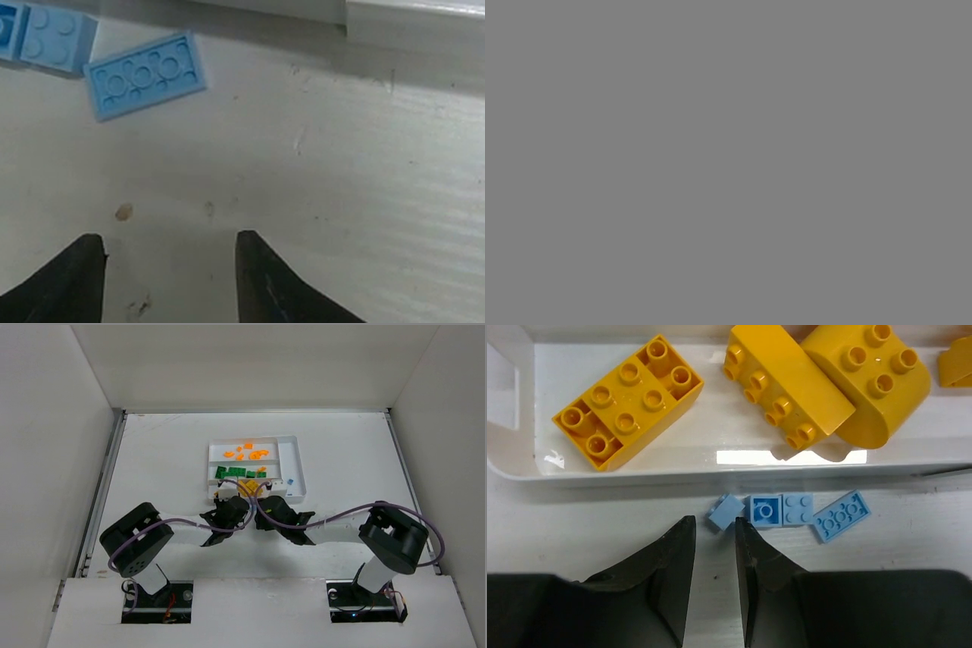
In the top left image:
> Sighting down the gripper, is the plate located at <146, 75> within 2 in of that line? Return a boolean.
true
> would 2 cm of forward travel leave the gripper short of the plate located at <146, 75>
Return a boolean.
true
